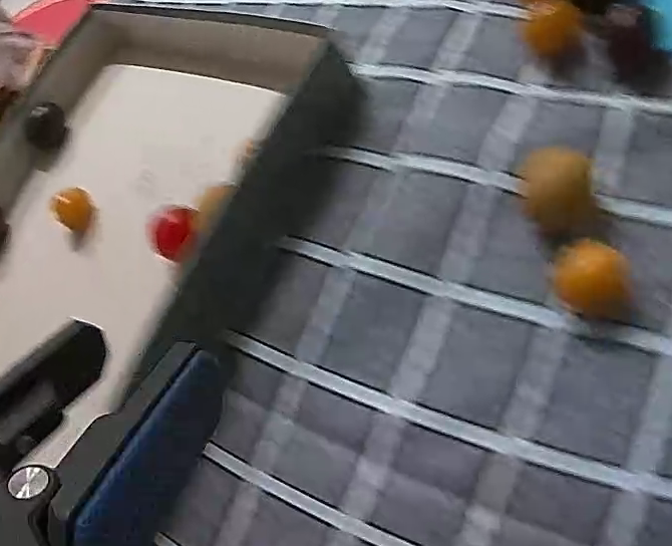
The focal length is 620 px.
The real-world distance between the spot at x=588, y=394 and the spot at x=521, y=190 is approximately 6.9 cm.
Out of the spot at x=232, y=403 and the spot at x=521, y=190, the one further from the camera is the spot at x=232, y=403.
Of the spot at x=606, y=19 and the spot at x=376, y=63, nearest the camera position is the spot at x=606, y=19.
The vector from the spot at x=431, y=443 to the spot at x=606, y=19 has a length of 16.1 cm.
In camera coordinates, the spot at x=498, y=363 has a depth of 18.8 cm.
Along the camera's viewing axis, the spot at x=588, y=394 is 17.1 cm out.
Relative to the camera, the spot at x=431, y=443 sits at a depth of 18.8 cm.
